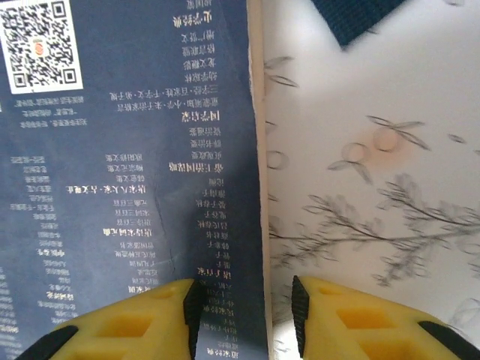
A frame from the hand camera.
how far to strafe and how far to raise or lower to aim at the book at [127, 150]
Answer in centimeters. left by 3.3 centimetres / up by 4.5 centimetres
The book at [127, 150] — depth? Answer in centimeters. approximately 8.2 centimetres
